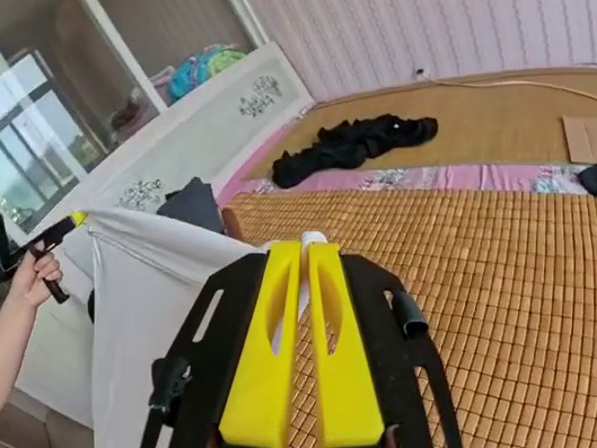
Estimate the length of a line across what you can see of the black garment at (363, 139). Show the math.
Physical size: about 67.9 cm
Endpoints: (272, 172), (428, 117)
Size in the image = sqrt((428 - 272)^2 + (172 - 117)^2) = 165 px
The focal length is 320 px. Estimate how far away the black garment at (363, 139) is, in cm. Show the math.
Depth = focal length * physical size / size in the image = 320 * 67.9 / 165 = 131.7 cm
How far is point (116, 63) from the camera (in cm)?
119.4
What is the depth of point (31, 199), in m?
0.997
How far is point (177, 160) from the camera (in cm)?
135.5
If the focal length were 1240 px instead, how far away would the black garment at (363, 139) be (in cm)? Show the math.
Depth = focal length * physical size / size in the image = 1240 * 67.9 / 165 = 510.3 cm
